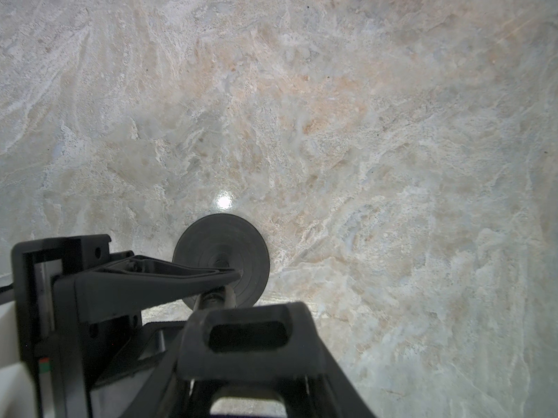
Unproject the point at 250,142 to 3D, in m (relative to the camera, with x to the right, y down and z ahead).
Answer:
(-0.038, -0.079, 0.296)

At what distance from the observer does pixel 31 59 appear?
0.25m

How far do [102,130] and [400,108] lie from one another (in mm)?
388

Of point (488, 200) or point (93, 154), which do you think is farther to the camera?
point (488, 200)

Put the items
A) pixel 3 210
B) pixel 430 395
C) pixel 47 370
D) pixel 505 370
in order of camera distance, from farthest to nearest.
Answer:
pixel 505 370
pixel 430 395
pixel 3 210
pixel 47 370

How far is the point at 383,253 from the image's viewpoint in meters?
0.32

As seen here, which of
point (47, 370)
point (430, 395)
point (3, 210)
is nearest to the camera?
point (47, 370)

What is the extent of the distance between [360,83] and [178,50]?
0.801ft

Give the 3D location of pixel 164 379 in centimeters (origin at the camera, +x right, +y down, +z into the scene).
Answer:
(-3.2, 4.4, 6.1)

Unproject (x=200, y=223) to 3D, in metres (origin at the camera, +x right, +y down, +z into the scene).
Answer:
(-0.096, 0.016, 0.273)

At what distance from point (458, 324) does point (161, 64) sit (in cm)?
49.2

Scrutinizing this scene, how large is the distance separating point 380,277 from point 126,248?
0.32 m

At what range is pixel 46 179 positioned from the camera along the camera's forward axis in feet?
0.79

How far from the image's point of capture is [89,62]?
26.1cm

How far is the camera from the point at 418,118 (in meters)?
0.35

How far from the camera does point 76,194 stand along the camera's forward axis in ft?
0.81

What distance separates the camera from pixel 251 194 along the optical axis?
29.2 cm

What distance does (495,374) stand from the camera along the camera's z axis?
0.34 metres

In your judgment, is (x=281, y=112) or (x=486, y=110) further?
(x=486, y=110)

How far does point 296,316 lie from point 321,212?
0.24 m

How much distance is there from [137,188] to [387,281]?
33.2cm

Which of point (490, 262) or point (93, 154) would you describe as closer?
point (93, 154)

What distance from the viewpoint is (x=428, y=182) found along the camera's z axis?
1.125 ft
